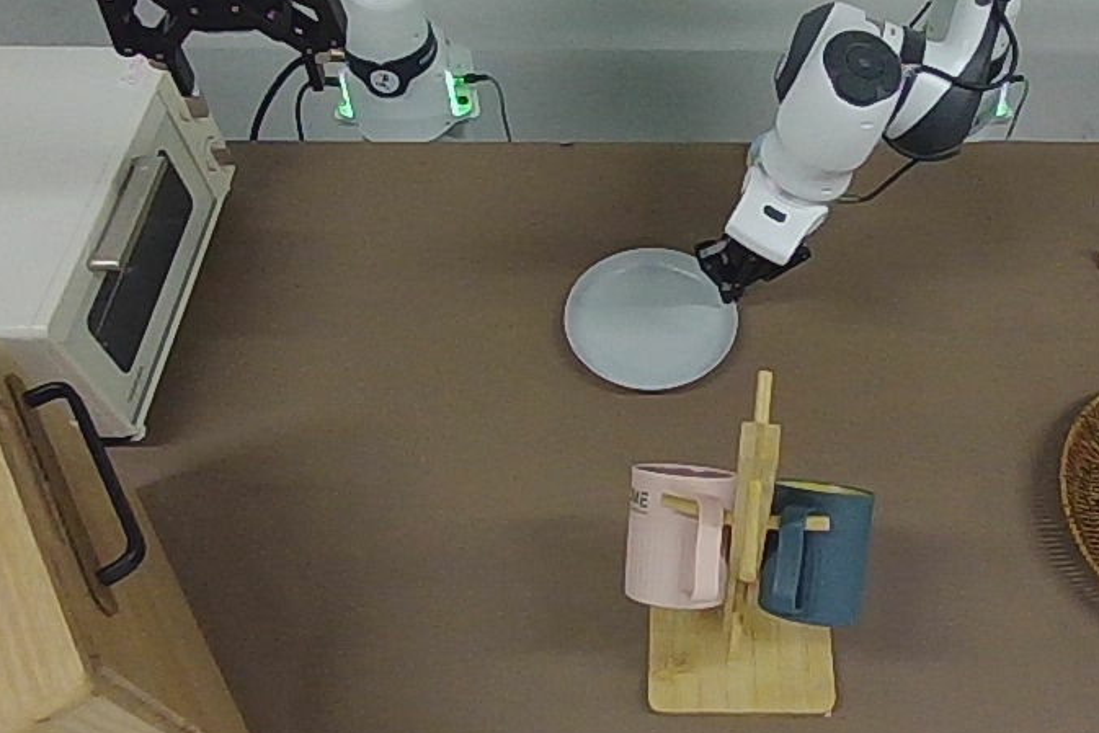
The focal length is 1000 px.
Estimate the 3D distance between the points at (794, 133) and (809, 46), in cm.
8.5
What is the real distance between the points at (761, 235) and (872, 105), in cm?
15.4
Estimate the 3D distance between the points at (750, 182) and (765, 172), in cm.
1.7
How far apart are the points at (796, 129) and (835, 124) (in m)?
0.039
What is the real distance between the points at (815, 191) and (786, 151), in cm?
4.7
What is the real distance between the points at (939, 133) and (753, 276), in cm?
25.5
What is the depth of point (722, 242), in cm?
100.4
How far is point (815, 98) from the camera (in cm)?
81.3
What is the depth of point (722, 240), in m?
1.004
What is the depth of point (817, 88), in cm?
81.2
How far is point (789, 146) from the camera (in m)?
0.858
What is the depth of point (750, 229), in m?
0.890
